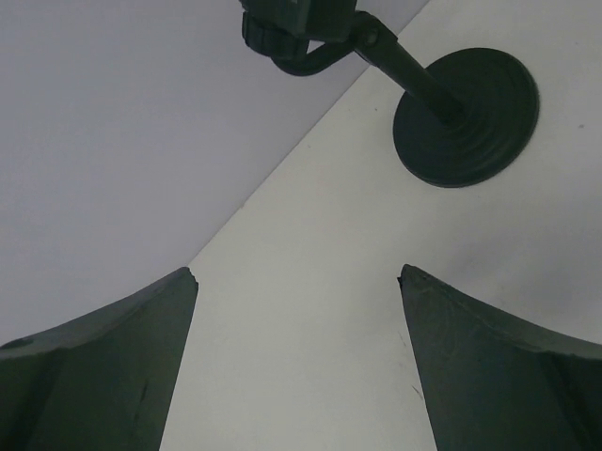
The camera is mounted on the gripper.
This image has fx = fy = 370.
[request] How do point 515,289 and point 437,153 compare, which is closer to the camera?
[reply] Point 515,289
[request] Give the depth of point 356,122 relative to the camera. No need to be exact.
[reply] 374 millimeters
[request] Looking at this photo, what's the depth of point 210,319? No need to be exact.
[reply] 508 millimeters
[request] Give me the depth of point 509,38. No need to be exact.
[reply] 282 millimeters
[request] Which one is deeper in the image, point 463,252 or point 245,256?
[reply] Point 245,256
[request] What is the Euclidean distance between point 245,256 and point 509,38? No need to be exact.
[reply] 352 millimeters
